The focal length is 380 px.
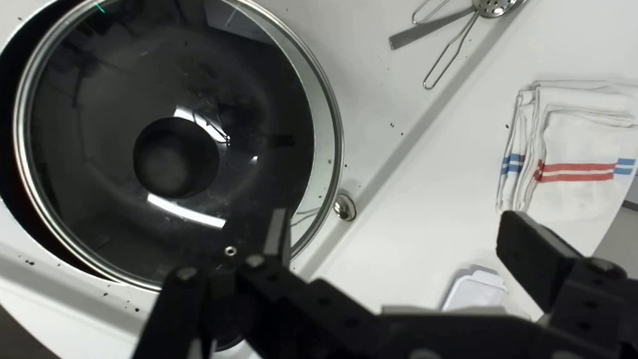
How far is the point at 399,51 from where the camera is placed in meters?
0.427

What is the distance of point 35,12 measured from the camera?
259mm

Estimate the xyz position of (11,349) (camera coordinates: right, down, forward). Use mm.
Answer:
(-1021, 566, 1266)

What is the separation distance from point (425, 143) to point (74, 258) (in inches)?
14.84

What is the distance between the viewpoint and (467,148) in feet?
1.564

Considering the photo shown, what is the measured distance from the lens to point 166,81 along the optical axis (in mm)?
359

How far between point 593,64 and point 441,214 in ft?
0.892

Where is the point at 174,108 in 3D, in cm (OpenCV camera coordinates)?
(-13.9, -6.8, 36.8)

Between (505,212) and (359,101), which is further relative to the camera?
(359,101)

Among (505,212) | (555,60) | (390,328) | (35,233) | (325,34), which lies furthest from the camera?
(555,60)

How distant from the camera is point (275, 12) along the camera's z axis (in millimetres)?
390

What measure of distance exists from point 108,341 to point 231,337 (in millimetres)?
424

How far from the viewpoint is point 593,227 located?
539 mm

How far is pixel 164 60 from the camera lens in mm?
350

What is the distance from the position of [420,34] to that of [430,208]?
21.2 cm

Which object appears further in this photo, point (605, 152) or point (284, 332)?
point (605, 152)

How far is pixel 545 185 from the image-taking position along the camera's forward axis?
1.580 feet

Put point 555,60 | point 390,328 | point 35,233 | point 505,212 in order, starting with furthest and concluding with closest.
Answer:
point 555,60 > point 35,233 > point 505,212 > point 390,328

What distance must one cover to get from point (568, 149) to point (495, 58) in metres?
0.148

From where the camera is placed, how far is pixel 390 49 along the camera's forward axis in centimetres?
42.4

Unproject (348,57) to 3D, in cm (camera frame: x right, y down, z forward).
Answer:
(3.2, -13.4, 41.7)

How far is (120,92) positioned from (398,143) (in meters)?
0.300

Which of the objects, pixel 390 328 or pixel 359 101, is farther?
pixel 359 101
